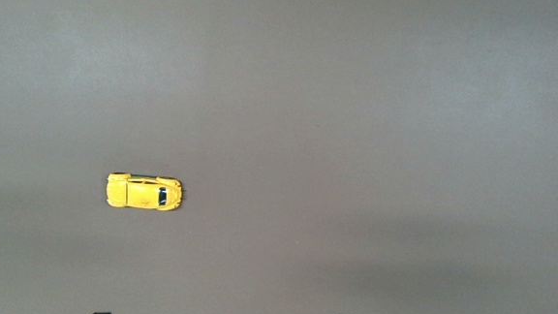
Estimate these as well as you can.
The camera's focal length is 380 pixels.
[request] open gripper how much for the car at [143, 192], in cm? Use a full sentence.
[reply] The span of the car at [143, 192] from edge to edge is 4.4 centimetres.
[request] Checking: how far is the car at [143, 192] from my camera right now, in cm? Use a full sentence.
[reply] From where the picture was taken, the car at [143, 192] is about 51.2 centimetres away.
